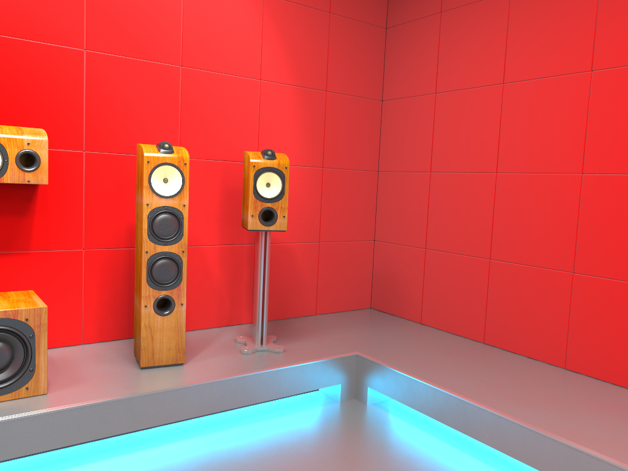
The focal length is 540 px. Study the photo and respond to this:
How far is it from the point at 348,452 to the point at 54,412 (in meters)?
1.19

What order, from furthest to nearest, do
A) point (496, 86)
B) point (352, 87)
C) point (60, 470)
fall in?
point (352, 87) > point (496, 86) > point (60, 470)

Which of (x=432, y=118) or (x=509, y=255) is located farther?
(x=432, y=118)

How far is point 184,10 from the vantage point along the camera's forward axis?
2969 millimetres

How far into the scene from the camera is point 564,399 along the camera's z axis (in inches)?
93.7

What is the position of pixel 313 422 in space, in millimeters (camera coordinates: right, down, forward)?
(-1, 898, 2614)

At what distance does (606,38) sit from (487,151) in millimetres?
819

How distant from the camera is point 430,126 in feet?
11.5

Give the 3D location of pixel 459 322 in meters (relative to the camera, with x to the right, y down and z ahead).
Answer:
(0.89, 0.54, 3.35)

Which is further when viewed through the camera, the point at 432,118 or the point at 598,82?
the point at 432,118

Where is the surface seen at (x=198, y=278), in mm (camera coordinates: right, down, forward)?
(-676, 249, 3179)

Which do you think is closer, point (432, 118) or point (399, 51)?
point (432, 118)

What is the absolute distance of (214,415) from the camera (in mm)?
2638

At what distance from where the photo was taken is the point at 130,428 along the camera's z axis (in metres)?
2.22

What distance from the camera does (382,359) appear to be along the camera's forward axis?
2828 mm

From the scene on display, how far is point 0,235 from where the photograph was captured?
101 inches

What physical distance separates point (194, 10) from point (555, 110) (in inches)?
79.2

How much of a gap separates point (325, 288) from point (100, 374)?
1692mm

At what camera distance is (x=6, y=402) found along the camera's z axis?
2.09 m

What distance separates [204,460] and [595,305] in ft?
6.45

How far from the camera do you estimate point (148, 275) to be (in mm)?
2480

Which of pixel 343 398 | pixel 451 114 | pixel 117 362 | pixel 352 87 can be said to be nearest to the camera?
pixel 117 362

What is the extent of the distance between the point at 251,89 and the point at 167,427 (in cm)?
193
